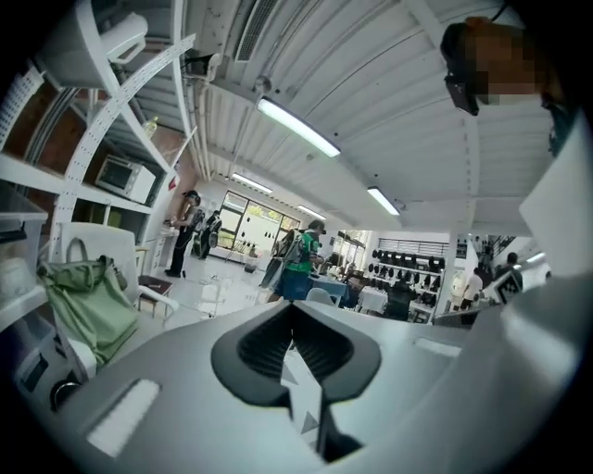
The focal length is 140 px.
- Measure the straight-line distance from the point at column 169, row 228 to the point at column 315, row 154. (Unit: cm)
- About 307.2 cm.
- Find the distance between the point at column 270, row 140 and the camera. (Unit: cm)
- About 232.7 cm.
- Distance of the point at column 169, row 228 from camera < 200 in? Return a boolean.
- True
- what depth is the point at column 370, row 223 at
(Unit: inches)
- About 183.8 in.
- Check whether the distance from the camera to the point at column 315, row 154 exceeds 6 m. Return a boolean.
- False
